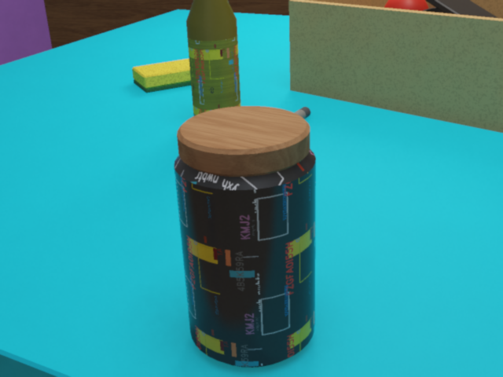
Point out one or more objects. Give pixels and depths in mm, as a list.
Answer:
- jar (247, 232): 333 mm

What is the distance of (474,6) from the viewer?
774mm

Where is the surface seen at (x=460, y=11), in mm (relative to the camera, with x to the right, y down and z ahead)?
(242, -205, 741)

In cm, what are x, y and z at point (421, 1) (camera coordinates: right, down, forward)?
(22.9, -25.1, 86.2)

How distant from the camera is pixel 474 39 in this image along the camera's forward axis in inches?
27.13

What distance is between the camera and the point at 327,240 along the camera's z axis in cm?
50.9

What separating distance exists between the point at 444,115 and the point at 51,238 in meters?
0.461

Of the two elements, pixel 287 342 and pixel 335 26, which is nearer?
pixel 287 342

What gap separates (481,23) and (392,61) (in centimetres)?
11.5

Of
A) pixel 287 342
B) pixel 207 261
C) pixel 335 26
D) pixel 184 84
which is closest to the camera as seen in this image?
pixel 207 261

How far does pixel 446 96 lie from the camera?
0.734 metres

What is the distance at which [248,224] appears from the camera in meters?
0.331

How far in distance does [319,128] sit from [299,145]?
415 millimetres

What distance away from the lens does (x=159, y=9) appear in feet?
14.428

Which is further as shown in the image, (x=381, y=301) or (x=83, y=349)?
(x=381, y=301)

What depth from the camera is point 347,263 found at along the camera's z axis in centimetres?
47.7

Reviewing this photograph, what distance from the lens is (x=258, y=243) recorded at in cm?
33.6

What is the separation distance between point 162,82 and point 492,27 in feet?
1.444
